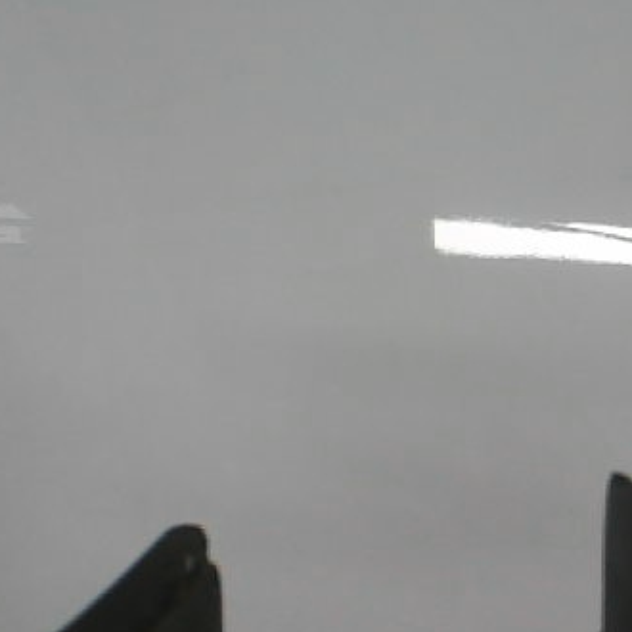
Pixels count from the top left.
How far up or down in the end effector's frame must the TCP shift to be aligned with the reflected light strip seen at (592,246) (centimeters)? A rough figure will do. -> 3 down
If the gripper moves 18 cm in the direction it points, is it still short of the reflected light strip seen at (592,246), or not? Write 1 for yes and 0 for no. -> 1
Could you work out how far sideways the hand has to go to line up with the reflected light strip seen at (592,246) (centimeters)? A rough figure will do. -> 8 to the right
